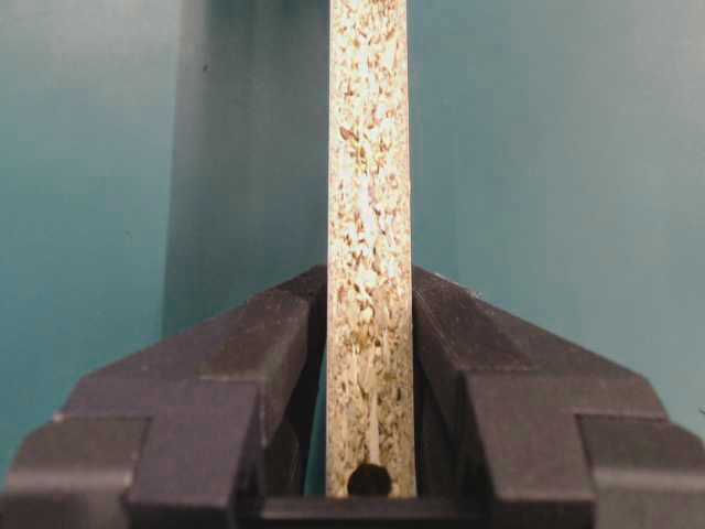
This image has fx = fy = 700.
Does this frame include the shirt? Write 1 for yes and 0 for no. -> 0
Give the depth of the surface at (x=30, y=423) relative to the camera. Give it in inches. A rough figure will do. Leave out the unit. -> 7
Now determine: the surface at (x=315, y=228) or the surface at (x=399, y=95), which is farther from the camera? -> surface at (x=315, y=228)
